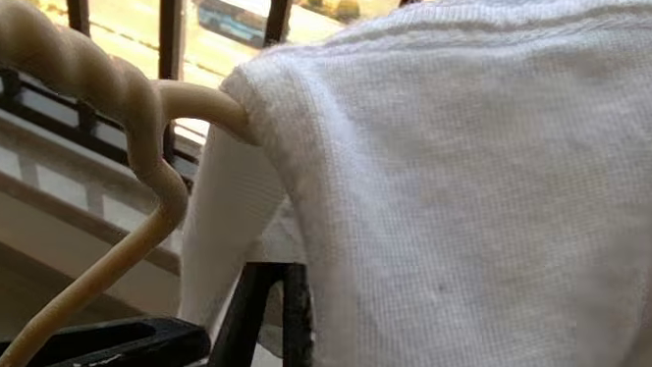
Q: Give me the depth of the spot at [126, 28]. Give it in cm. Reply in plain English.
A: Looking through the camera, the spot at [126, 28] is about 77.7 cm away.
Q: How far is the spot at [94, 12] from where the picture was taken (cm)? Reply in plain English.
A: Seen from the camera, the spot at [94, 12] lies at a depth of 77.3 cm.
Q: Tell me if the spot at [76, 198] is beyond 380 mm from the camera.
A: Yes.
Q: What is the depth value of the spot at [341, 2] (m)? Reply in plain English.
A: The estimated depth of the spot at [341, 2] from the camera is 0.638 m.
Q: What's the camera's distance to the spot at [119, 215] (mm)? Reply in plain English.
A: The camera sees the spot at [119, 215] at a depth of 831 mm.
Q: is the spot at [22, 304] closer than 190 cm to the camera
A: Yes.
